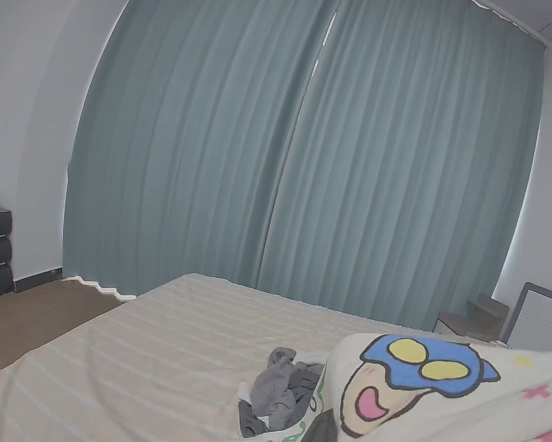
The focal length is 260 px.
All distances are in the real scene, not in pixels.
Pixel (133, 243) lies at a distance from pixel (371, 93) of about 1.87 metres.
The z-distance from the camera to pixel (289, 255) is 1.60 metres.
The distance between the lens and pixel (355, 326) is 1.09 metres.
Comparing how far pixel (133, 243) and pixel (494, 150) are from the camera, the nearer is pixel (494, 150).
